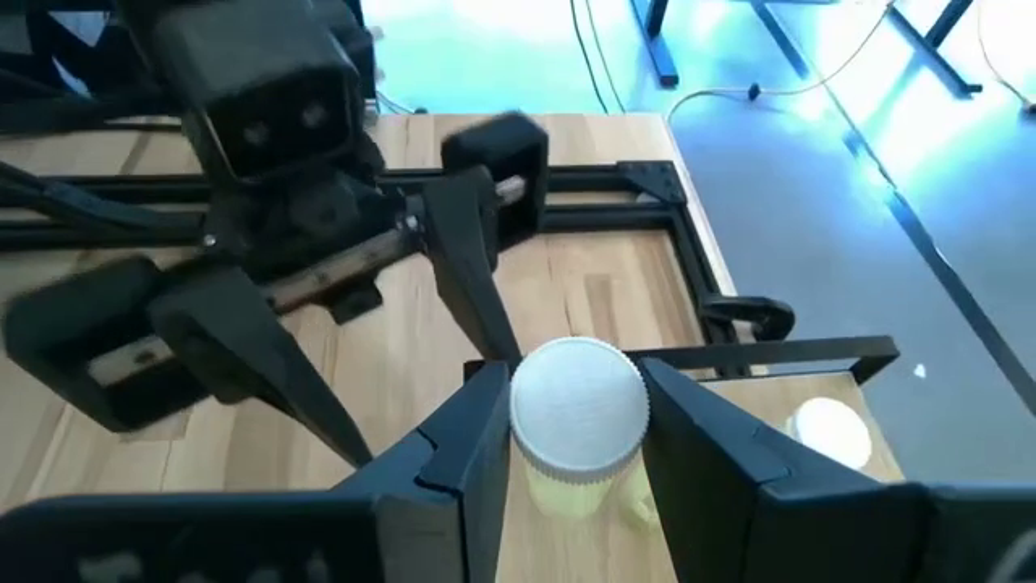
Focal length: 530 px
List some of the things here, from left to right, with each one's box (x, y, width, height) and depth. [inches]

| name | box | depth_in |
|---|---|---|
| black metal frame | [0, 160, 898, 222] | 20.4 |
| white round lid | [510, 337, 139, 146] | 3.7 |
| white round lid | [792, 397, 81, 73] | 7.3 |

